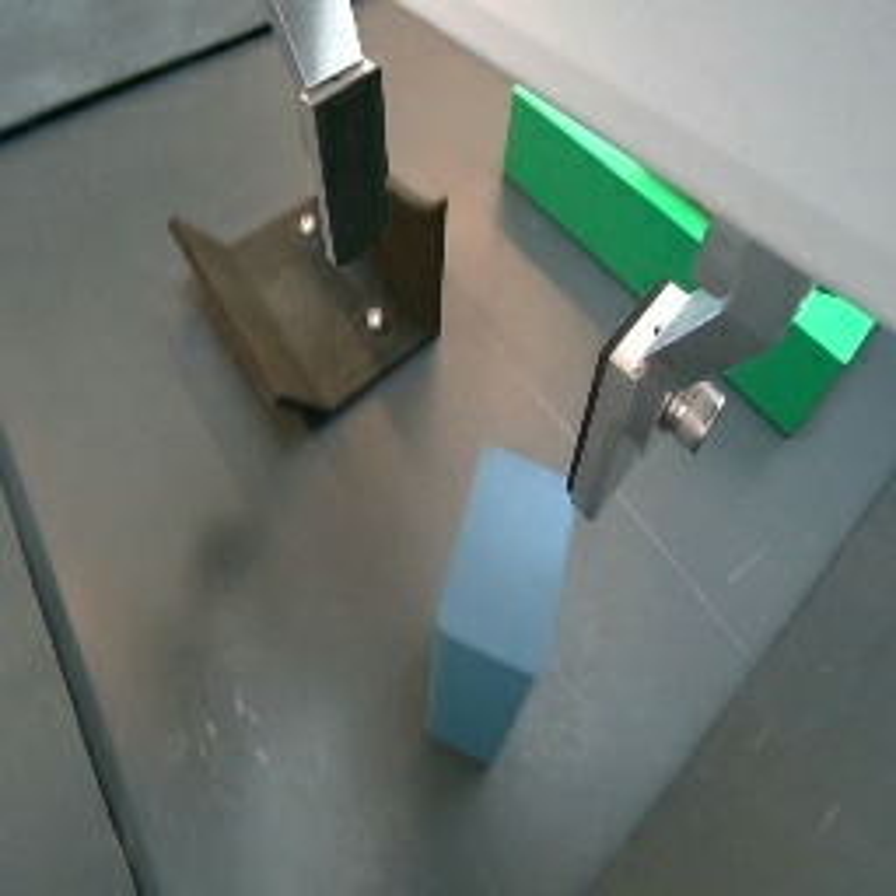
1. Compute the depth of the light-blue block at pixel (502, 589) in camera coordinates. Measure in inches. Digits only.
6.2
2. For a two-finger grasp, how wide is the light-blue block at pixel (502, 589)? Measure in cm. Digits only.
3.3
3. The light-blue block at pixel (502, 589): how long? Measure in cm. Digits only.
10.4
